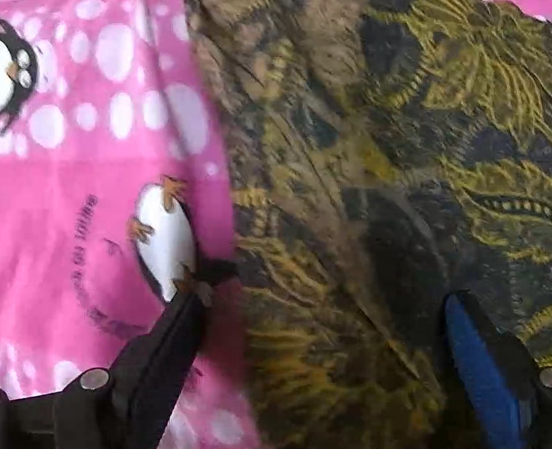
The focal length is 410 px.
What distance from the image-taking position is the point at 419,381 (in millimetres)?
99

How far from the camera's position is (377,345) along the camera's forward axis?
99mm

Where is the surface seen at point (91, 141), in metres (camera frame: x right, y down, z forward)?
(-0.068, -0.029, 0.135)

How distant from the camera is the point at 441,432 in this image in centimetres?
9.6

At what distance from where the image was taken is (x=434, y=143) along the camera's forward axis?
121 millimetres

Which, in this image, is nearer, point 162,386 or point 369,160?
point 162,386

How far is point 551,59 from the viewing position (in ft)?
0.430

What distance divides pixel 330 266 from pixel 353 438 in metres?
0.045

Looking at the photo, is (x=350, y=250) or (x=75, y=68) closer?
(x=350, y=250)

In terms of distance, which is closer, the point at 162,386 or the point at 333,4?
the point at 162,386

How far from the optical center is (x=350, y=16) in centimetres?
12.3

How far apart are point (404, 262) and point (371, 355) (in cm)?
2.8

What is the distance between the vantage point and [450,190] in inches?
4.66

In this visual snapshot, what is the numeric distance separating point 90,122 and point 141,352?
89 millimetres

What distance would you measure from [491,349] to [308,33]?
10.4cm

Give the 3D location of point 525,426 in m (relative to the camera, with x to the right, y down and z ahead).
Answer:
(0.046, 0.041, 0.060)

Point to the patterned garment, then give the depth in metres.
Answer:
(493, 154), 0.122 metres

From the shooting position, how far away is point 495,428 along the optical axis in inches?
2.72
